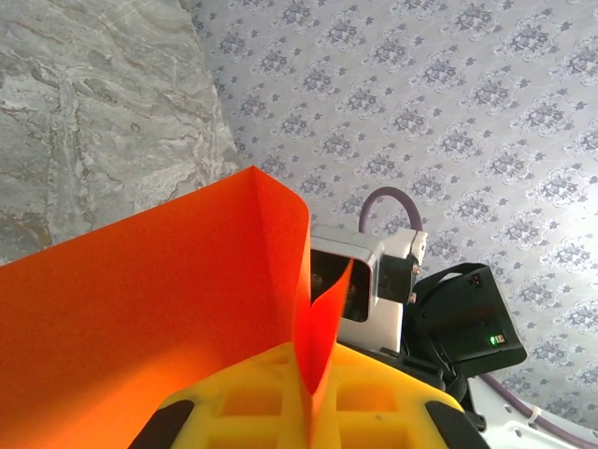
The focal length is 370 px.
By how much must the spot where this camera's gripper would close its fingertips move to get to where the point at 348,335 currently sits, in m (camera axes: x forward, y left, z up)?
(0.128, -0.025, -0.031)

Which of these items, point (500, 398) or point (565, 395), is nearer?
point (500, 398)

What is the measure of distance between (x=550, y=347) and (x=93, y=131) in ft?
2.165

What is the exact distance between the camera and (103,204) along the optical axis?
1.182 ft

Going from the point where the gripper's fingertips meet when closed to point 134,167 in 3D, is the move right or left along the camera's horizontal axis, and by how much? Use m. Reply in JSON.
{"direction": "left", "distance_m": 0.192}

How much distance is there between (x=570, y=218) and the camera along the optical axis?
508 millimetres

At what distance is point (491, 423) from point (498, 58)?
0.485m

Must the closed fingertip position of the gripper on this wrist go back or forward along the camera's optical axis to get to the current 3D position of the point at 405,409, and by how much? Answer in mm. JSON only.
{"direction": "back", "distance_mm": 33}

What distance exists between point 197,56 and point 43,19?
10.85 inches

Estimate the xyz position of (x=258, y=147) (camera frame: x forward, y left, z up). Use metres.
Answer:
(0.701, 0.086, 0.148)

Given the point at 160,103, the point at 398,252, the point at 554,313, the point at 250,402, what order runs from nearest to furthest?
1. the point at 250,402
2. the point at 398,252
3. the point at 160,103
4. the point at 554,313

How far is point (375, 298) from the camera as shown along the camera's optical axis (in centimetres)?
18.8

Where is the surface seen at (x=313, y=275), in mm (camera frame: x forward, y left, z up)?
(192, -5, -26)

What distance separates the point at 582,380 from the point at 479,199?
29.4 centimetres

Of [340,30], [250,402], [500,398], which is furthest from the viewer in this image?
[340,30]

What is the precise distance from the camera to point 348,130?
645mm

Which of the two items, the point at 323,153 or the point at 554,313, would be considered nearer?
the point at 554,313

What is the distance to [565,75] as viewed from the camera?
0.495m

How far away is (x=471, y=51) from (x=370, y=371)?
0.621 m

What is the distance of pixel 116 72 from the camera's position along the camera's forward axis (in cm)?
42.1

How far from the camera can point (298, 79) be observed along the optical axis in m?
0.648

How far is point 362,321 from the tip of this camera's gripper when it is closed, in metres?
0.105

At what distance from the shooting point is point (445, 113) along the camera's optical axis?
1.945 ft

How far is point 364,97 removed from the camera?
2.043 ft

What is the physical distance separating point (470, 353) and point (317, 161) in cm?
48.6

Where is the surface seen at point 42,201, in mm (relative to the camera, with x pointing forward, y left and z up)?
(305, 220, 20)

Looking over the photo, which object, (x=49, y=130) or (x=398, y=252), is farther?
(x=49, y=130)
